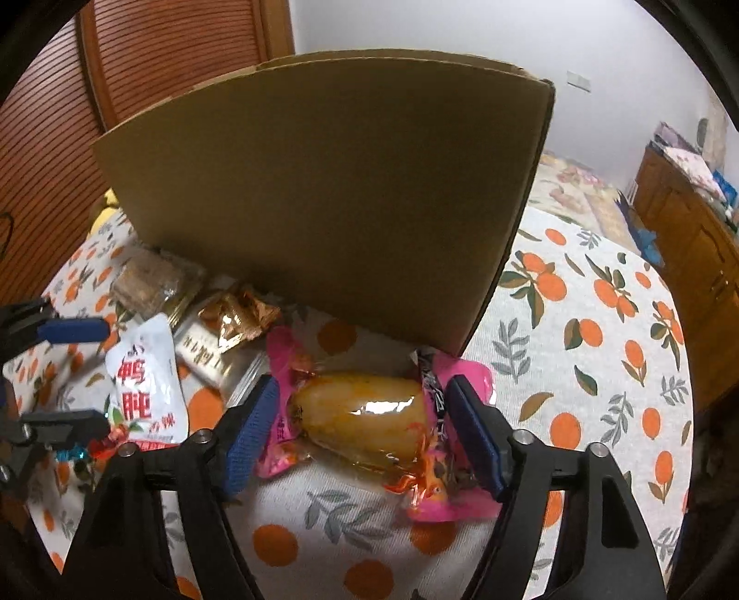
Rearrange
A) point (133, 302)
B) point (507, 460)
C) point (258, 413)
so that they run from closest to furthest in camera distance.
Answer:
1. point (507, 460)
2. point (258, 413)
3. point (133, 302)

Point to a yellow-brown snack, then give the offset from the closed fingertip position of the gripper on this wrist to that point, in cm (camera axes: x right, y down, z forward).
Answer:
[360,420], offset (-0.1, -0.1, -4.6)

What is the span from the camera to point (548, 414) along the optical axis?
109 mm

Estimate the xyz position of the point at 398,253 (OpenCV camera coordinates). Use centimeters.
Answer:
(1.2, -1.7, 9.3)

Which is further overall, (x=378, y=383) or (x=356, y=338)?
(x=356, y=338)

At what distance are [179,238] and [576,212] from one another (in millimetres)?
976

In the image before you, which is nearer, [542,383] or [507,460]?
[507,460]

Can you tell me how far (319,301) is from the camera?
0.14 metres

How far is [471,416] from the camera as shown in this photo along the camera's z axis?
82mm

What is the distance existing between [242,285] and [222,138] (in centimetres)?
10.2

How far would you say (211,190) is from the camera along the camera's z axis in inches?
4.21

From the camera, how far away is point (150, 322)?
135 millimetres

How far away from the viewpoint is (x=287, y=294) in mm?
155

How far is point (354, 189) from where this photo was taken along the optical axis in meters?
0.08

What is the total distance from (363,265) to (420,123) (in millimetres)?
59

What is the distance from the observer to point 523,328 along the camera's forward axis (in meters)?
0.14

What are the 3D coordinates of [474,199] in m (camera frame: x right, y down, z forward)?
(0.029, -0.027, 0.065)

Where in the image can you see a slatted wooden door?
(138,69)

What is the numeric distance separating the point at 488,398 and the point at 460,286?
2.26 inches
